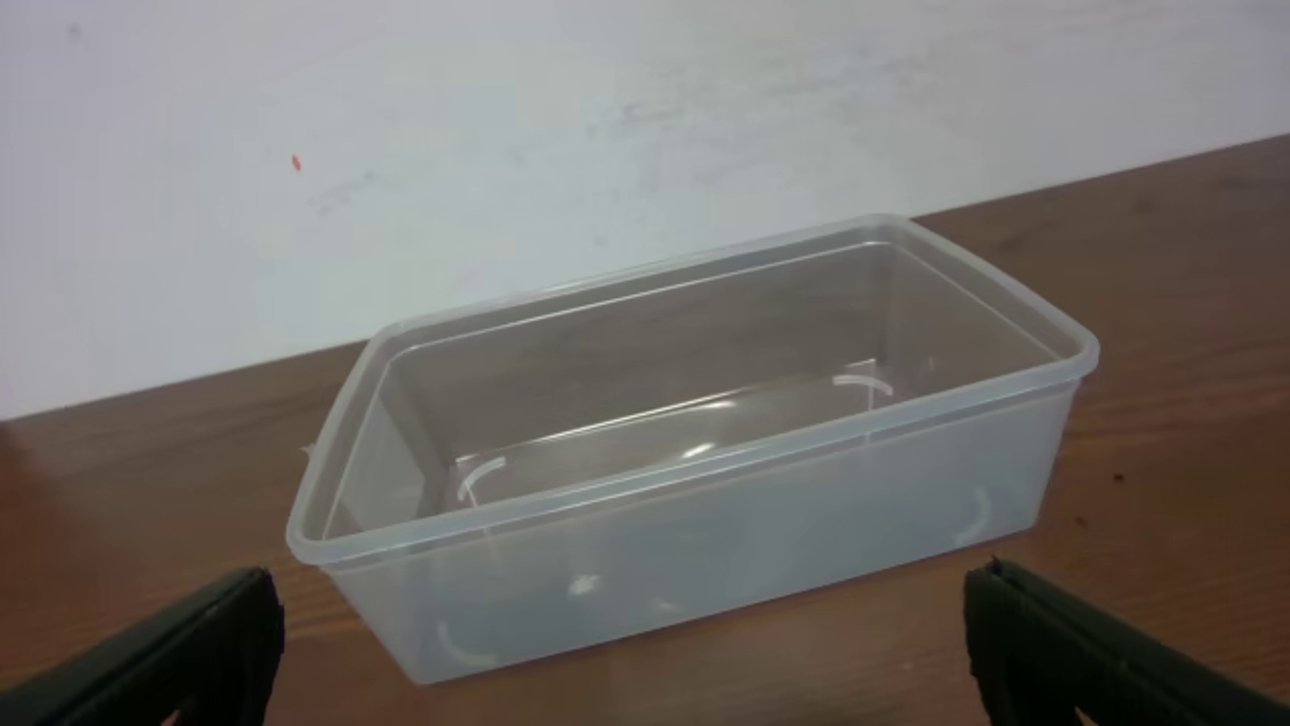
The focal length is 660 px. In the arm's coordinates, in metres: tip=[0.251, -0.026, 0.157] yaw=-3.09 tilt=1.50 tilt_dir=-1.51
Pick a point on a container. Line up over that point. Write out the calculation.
Container: pixel (637, 450)
Going straight down, the gripper lands: below the picture
Offset right in the picture ≈ -0.034 m
Offset up in the picture ≈ 0.255 m
Picture right, in the arm's axes = (cos(yaw), sin(yaw)) = (cos(-3.09), sin(-3.09)) = (-0.999, -0.052)
Picture up, in the arm's axes = (-sin(yaw), cos(yaw)) = (0.052, -0.999)
Move = offset right × picture right + offset up × picture up = -0.034 × (-0.999, -0.052) + 0.255 × (0.052, -0.999) = (0.047, -0.253) m
Target = tip + move = (0.251, -0.026) + (0.047, -0.253) = (0.298, -0.279) m
Length of the move = √(0.047² + (-0.253)²) = 0.257 m
Already lined up (within 0.02 m)? 0.257 ≥ 0.02, so no
